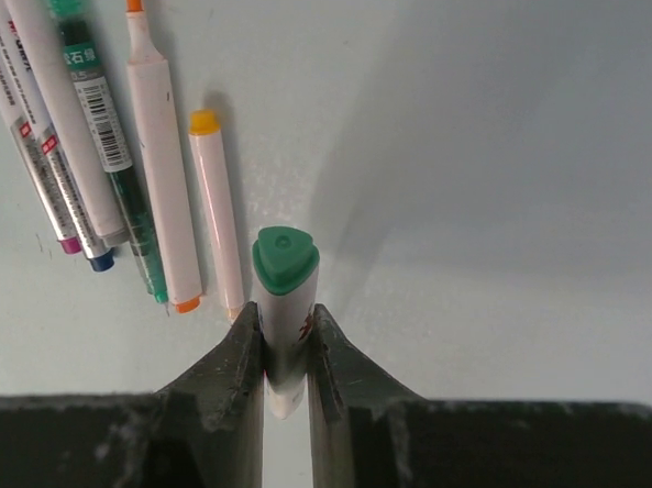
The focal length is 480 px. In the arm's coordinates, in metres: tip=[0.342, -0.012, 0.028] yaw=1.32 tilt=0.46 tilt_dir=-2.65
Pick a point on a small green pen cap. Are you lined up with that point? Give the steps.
Small green pen cap: pixel (286, 255)
Spot straight below the gripper: (307, 275)
Error right in the image ≈ 0.011 m (measured in the arm's xy plane; from this camera angle, the point appears left of the landing spot)
Error up in the image ≈ 0.042 m
Image right, in the arm's axes = (cos(yaw), sin(yaw)) = (cos(1.32), sin(1.32)) = (0.248, 0.969)
Image up, in the arm's axes = (-sin(yaw), cos(yaw)) = (-0.969, 0.248)
Move = error right * image right + error up * image up = 0.011 * (0.248, 0.969) + 0.042 * (-0.969, 0.248) = (-0.038, 0.021) m
Target = tip + move = (0.342, -0.012) + (-0.038, 0.021) = (0.304, 0.009) m
Distance to move = sqrt((-0.038)^2 + 0.021^2) = 0.043 m
Lined up (within 0.02 m)? 0.043 >= 0.02, so no
